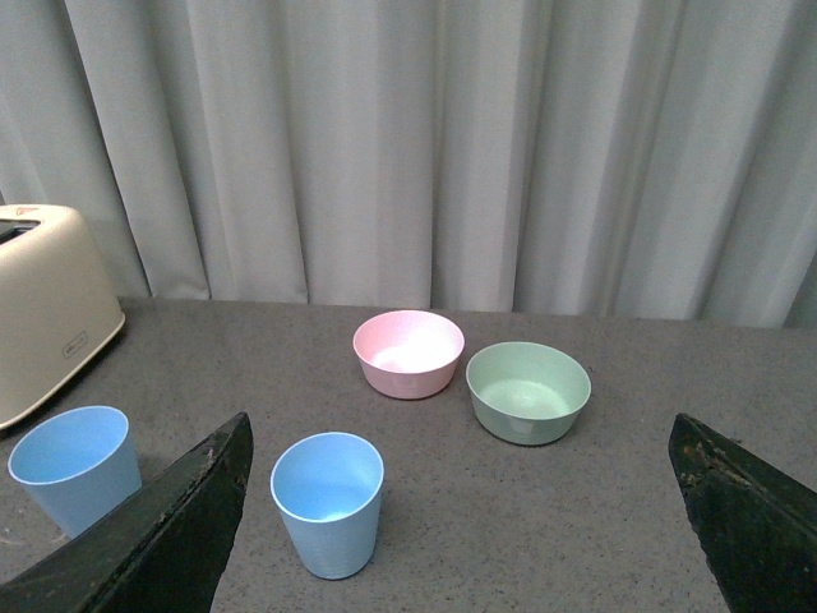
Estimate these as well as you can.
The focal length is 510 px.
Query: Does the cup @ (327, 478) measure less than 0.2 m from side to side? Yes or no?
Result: Yes.
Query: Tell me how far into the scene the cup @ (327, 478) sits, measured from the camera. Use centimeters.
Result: That's 39.1 cm.
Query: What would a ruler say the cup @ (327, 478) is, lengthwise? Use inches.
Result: It measures roughly 3.9 in.
